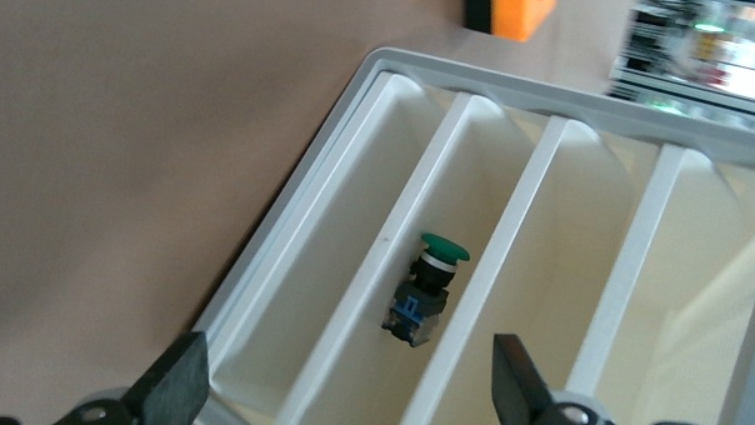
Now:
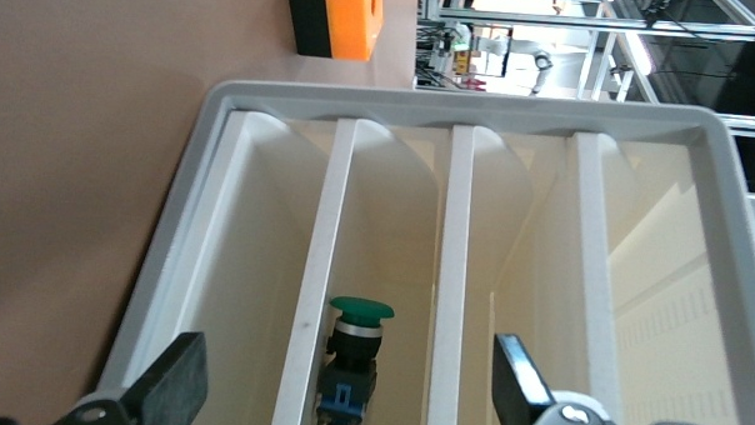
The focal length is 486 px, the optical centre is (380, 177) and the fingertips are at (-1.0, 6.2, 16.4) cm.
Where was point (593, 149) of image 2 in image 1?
[673, 162]
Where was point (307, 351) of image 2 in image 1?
[380, 257]
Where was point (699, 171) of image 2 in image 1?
out of view
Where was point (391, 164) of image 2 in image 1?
[504, 137]
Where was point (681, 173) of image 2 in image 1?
out of view
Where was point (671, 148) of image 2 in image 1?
out of view
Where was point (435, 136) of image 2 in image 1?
[541, 122]
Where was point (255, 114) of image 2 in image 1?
[399, 76]
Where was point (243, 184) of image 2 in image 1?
[379, 128]
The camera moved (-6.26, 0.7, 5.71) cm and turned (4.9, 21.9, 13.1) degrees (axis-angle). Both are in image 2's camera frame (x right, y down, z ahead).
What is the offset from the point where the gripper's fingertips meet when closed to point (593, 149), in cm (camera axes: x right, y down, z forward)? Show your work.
In image 1: (673, 162)
Lens distortion: small
Without the rotation = (673, 162) rotated by (-4.9, -21.9, -13.1) degrees = (455, 165)
Shift in x = 455 - 593 = -138 px
Pixels from centre = 455 - 380 = 75 px
Depth = (focal length * move right - pixels from centre * move ahead) / shift = (486 * (-6.26) - 75 * 5.71) / (-138) = (-3042.36 - 428.25) / (-138) = -3470.61 / (-138) = 25.1 cm
Right of the camera = (x - centre x) * depth / focal length = (593 - 380) * 25.1 / 486 = 11.0 cm
Down from the camera = (y - centre y) * depth / focal length = (149 - 177) * 25.1 / 486 = -1.4 cm
Offset = (right, down, depth) - fingertips = (11.0, -1.4, 25.1) - (-1.0, 6.2, 16.4) = (12.0, -7.6, 8.7) cm
Between the fingers? no
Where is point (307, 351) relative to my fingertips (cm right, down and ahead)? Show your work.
In image 1: (380, 257)
Lens distortion: small
Without the rotation = (380, 257) rotated by (-4.9, -21.9, -13.1) degrees = (210, 328)
Shift in x = 210 - 307 = -97 px
Pixels from centre = 210 - 380 = -170 px
Depth = (focal length * move right - pixels from centre * move ahead) / shift = (486 * (-6.26) - (-170) * 5.71) / (-97) = (-3042.36 - (-970.7)) / (-97) = -2071.66 / (-97) = 21.4 cm
Right of the camera = (x - centre x) * depth / focal length = (307 - 380) * 21.4 / 486 = -3.2 cm
Down from the camera = (y - centre y) * depth / focal length = (351 - 177) * 21.4 / 486 = 7.7 cm
Offset = (right, down, depth) - fingertips = (-3.2, 7.7, 21.4) - (-1.0, 6.2, 16.4) = (-2.2, 1.5, 5.0) cm
Between the fingers? no
